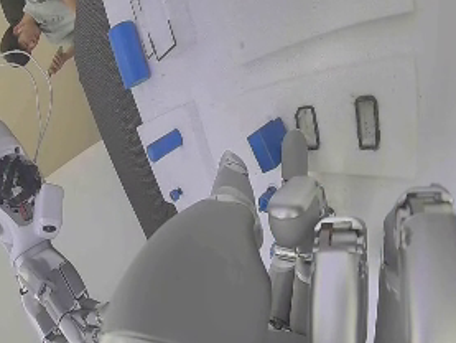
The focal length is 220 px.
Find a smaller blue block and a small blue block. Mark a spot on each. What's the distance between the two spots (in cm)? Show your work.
Smaller blue block: pixel (172, 140), depth ~ 20.5 cm
Small blue block: pixel (124, 40), depth ~ 18.8 cm
Gap in the image plane ~ 10.5 cm
Depth gap = 20.5 - 18.8 = 1.7 cm
Straight-line distance = sqrt(gap in the image plane**2 + depth gap**2) = sqrt(10.5**2 + 1.7**2) = 10.6 cm
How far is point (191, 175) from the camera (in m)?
0.238
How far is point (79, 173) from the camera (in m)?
1.099
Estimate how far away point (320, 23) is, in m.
0.094
